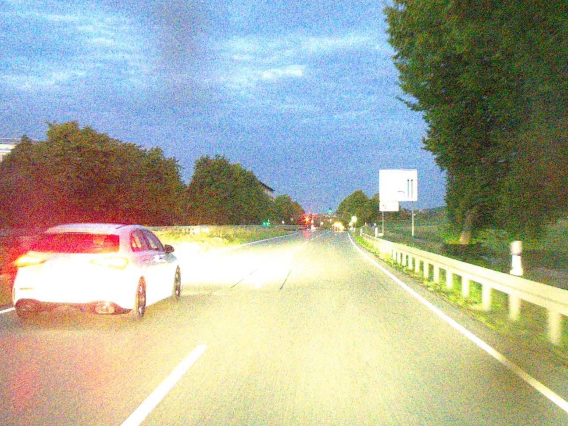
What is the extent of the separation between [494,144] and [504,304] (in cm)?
1355

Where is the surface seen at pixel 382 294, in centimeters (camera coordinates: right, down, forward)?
(208, 164, 1482)

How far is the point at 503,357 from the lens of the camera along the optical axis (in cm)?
786

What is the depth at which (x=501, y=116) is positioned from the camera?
21.2 m

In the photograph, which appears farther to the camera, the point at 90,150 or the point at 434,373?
the point at 90,150

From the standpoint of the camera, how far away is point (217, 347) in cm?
852

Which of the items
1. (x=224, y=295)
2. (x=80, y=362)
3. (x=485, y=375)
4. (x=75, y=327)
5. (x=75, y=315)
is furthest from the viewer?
(x=224, y=295)

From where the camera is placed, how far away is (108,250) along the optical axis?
9.70m

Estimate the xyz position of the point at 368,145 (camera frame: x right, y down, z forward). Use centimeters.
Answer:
(574, -435, 4769)

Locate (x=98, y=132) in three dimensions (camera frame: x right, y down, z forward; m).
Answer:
(-16.41, -6.77, 63.96)

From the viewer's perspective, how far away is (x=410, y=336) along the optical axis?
30.8 ft

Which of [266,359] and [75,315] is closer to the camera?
[266,359]

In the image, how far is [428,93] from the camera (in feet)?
82.9

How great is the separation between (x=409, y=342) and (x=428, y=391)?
2595 millimetres

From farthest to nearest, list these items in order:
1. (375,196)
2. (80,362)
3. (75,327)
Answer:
(375,196)
(75,327)
(80,362)

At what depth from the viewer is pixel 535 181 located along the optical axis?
2056 centimetres

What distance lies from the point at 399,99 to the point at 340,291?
15.1 meters

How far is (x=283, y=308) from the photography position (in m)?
12.6

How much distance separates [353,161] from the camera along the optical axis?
4792 centimetres

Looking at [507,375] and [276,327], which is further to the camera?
[276,327]

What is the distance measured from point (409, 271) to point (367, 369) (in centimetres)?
1574

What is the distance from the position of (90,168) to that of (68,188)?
99.2 inches

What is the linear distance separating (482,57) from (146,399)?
18.0m
